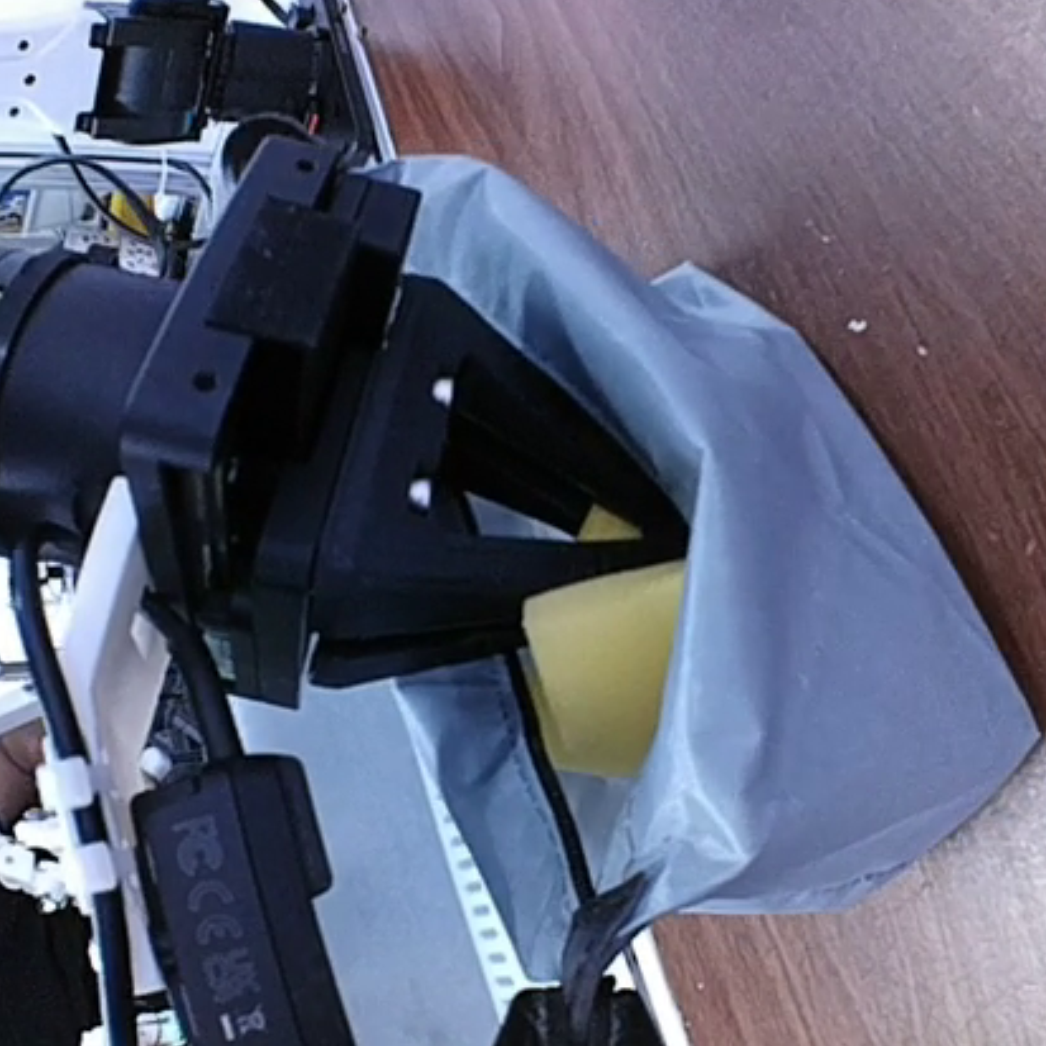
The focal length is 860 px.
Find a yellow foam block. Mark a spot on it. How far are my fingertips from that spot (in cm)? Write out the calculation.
Where the fingertips would meet: pixel (578, 1024), depth ≈ 9.2 cm
Yellow foam block: pixel (606, 631), depth ≈ 12.9 cm
Ahead = object depth - fingertip depth = 12.9 - 9.2 = 3.7 cm
Right of the fingertips ≈ 0.5 cm
Down from the fingertips ≈ -4.4 cm
Distance = √(ahead² + right² + down²) = √(3.7² + 0.5² + (-4.4)²) = 5.8 cm
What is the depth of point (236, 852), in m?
0.10
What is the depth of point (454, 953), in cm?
38.1
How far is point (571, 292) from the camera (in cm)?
14.2
